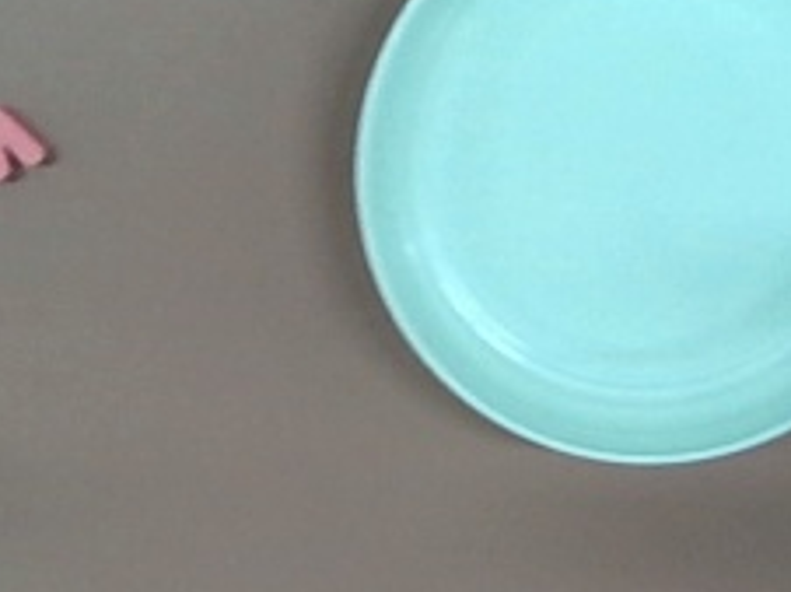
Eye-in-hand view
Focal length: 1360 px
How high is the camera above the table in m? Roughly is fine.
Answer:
About 0.47 m
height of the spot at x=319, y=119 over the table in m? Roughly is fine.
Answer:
About 0.00 m
